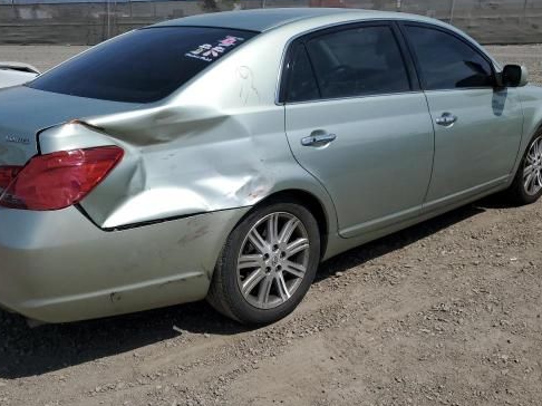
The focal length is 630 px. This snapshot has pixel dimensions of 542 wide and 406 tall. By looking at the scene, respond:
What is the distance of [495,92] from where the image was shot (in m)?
4.66

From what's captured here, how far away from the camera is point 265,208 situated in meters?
3.16

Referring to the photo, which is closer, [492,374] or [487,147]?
[492,374]

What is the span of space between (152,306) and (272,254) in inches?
27.5

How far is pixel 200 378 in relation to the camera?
116 inches

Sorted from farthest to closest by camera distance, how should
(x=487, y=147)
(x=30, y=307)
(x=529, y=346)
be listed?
(x=487, y=147), (x=529, y=346), (x=30, y=307)

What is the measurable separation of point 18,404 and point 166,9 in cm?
2763

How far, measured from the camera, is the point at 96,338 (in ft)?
10.7

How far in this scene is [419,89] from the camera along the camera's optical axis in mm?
4050

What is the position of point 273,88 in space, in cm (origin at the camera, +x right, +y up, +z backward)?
(1, 59, -323)

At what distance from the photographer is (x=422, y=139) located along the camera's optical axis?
395 cm

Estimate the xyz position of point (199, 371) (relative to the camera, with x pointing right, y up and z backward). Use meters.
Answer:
(-0.35, -0.81, -3.00)

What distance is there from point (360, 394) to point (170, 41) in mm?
2167

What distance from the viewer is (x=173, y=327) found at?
340 cm

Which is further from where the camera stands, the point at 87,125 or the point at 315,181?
the point at 315,181

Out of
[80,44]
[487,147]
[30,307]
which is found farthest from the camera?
[80,44]

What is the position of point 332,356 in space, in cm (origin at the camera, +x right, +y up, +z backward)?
(31, -77, -315)

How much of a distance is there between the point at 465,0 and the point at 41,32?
723 inches

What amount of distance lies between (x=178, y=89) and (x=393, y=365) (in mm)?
1688

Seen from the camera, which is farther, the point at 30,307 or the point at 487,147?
the point at 487,147

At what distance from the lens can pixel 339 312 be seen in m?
3.59

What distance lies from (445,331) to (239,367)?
45.2 inches

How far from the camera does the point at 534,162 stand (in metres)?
5.31
